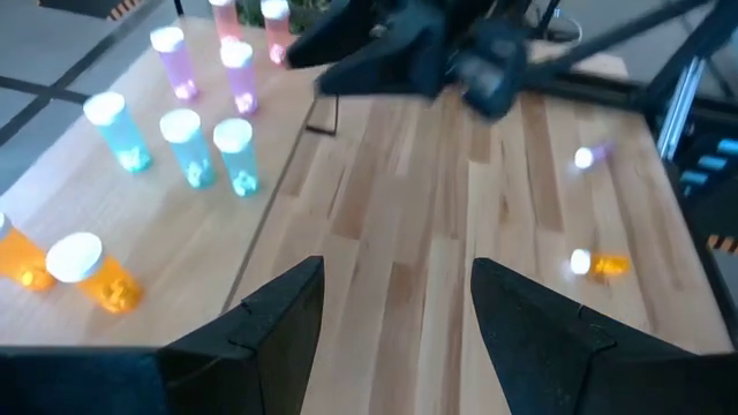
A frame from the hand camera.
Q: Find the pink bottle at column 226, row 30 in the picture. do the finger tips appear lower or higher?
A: Lower.
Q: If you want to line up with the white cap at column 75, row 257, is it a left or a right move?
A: left
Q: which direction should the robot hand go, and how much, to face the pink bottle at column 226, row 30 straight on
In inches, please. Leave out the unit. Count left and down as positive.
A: (6.7, -4.0)
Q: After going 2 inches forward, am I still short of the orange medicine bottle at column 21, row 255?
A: Yes.
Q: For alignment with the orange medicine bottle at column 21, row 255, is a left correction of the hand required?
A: Yes.
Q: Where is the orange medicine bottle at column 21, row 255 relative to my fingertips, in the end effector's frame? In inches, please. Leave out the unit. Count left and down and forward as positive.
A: (8.9, 1.9, 4.2)
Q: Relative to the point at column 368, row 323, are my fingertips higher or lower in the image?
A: Higher.
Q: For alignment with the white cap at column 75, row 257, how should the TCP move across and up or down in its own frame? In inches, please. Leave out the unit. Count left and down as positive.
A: (6.7, 1.4)
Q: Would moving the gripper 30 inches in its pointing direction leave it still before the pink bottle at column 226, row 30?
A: No.
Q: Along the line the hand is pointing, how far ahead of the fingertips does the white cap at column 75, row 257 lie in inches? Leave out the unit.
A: 3.2
